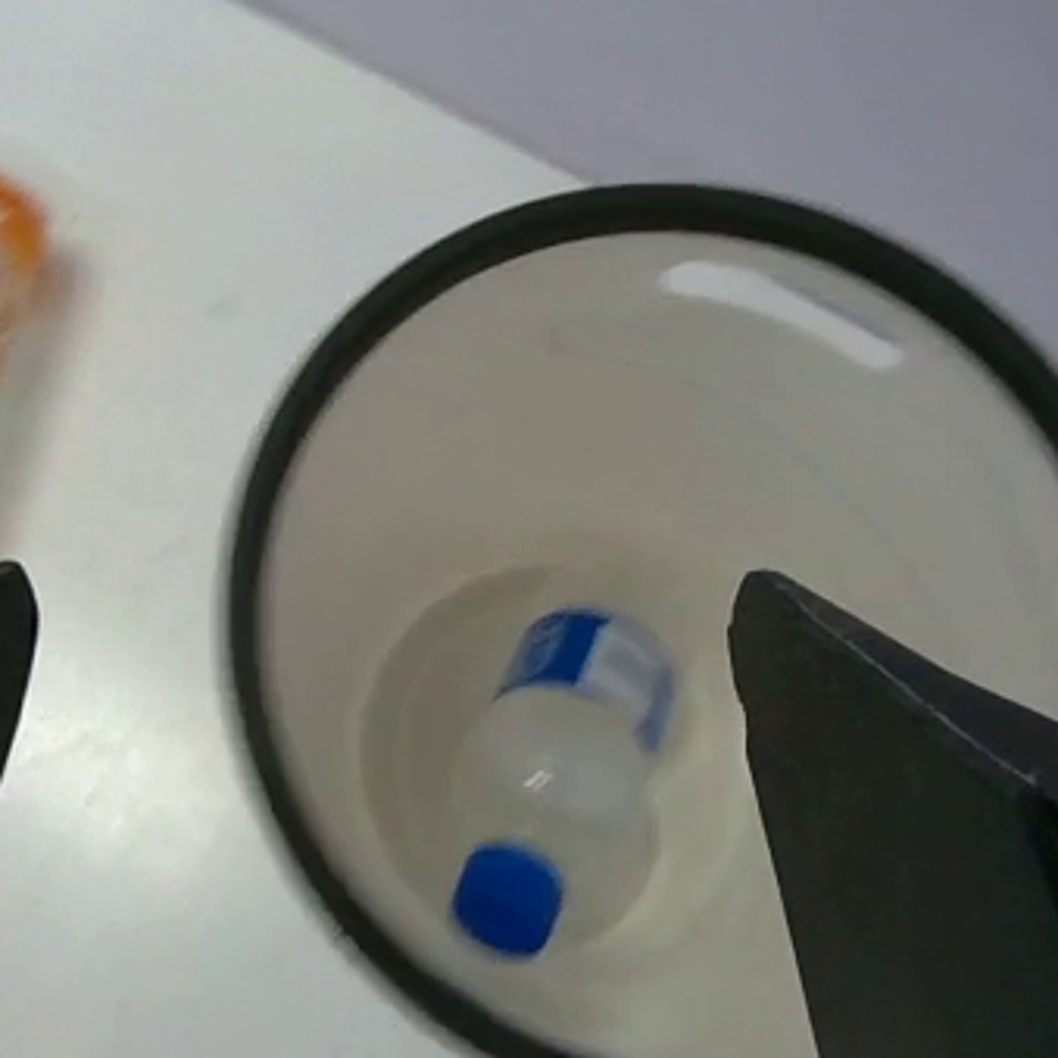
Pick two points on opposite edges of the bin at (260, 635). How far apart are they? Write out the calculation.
True size ≈ 19.2 cm
Edge pixels: (360, 950), (982, 305)
Apparent size = √((982 − 360)² + (950 − 305)²) = 896 px
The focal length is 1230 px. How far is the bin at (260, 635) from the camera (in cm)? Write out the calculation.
Distance from the camera = focal length × true size ÷ apparent size = 1230 × 19.2 ÷ 896 = 26.4 cm
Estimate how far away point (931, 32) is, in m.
0.411
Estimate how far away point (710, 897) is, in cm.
43.5
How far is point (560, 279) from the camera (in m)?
0.288
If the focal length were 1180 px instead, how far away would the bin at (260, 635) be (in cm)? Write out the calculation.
Distance from the camera = focal length × true size ÷ apparent size = 1180 × 19.2 ÷ 896 = 25.3 cm
